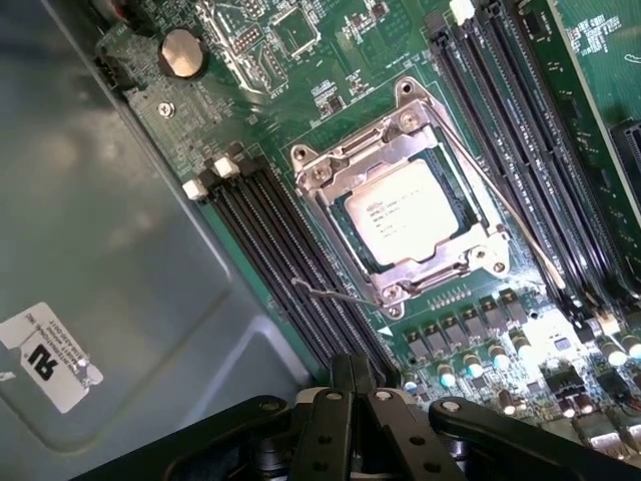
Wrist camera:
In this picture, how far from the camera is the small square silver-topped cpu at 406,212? 182 mm
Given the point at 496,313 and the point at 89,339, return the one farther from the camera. The point at 496,313
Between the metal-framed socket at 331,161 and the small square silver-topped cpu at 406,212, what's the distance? 42 mm
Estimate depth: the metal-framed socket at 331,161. 183 mm
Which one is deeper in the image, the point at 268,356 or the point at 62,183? The point at 268,356
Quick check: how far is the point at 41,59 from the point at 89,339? 121 mm
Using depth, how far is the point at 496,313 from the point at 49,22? 249 mm
